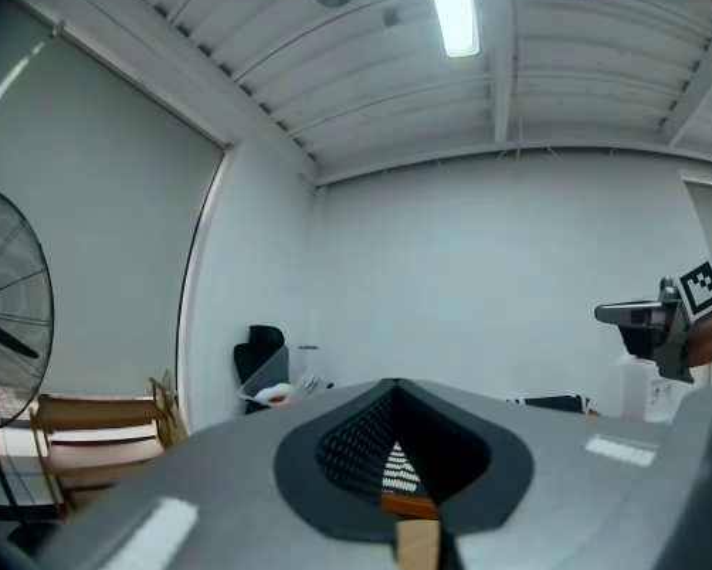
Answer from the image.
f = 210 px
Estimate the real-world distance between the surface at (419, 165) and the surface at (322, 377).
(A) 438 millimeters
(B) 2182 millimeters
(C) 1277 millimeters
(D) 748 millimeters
B
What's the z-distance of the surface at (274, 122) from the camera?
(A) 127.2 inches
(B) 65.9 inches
B
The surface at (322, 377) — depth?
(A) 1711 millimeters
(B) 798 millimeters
A
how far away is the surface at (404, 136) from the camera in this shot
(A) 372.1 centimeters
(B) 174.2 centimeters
B
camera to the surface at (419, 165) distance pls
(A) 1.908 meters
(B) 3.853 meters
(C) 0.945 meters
A
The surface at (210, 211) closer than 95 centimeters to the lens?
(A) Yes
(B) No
B
